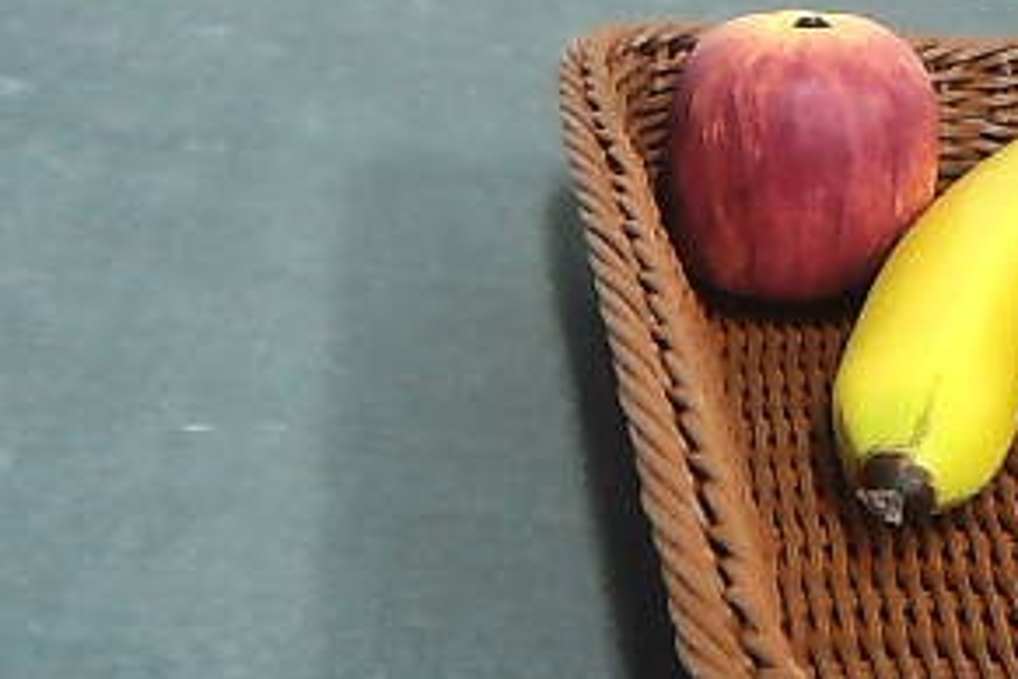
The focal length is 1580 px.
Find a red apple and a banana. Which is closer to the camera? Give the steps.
Red apple: pixel (806, 134), depth: about 37.6 cm
Banana: pixel (953, 327), depth: about 33.8 cm
Depths: 33.8 < 37.6
Answer: banana
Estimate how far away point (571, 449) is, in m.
0.370
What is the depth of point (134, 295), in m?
0.409
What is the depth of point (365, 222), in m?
0.457
